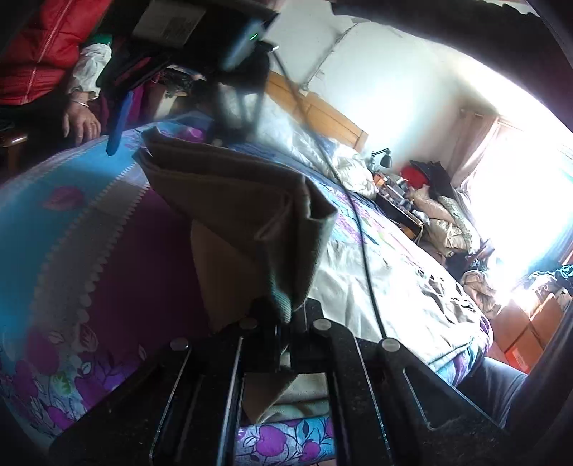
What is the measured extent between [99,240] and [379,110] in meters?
2.16

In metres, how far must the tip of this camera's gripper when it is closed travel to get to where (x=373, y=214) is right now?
1.04

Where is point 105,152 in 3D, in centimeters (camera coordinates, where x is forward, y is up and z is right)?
(21.7, 10.5, -24.6)

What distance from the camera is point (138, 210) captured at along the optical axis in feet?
0.55

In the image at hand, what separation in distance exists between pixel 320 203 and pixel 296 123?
1.39 m

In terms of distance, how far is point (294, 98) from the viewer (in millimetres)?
1522

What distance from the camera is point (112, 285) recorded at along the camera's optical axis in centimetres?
9.9

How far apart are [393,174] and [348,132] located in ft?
2.28

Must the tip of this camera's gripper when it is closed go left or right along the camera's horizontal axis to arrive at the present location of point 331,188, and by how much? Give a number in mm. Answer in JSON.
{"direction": "right", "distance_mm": 227}

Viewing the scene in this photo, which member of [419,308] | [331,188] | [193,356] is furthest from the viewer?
[331,188]

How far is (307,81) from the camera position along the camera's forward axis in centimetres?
147.8

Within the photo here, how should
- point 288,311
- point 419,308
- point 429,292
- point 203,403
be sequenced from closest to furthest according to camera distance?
point 203,403 < point 288,311 < point 419,308 < point 429,292

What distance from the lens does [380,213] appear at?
4.269ft

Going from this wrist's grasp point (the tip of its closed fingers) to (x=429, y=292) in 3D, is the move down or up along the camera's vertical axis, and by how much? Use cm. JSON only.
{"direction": "down", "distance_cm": 11.1}

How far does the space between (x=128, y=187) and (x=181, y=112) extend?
108.9 cm

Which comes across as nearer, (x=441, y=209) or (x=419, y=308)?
(x=419, y=308)

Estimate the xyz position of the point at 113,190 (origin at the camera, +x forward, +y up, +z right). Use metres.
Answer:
(0.167, 0.037, -0.167)

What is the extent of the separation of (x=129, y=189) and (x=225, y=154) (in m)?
0.15

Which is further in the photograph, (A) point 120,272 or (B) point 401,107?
(B) point 401,107

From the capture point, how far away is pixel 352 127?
174.2 centimetres

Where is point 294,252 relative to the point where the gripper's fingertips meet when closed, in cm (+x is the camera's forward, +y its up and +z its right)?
(-3.7, 2.4, 0.5)

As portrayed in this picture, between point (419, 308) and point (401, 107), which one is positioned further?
point (401, 107)

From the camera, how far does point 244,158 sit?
10.2 cm

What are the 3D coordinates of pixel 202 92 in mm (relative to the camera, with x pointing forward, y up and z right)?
(1050, 790, -471)

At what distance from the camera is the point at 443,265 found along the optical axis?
1415mm

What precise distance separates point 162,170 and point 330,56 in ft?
6.21

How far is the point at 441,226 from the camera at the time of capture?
59.24 inches
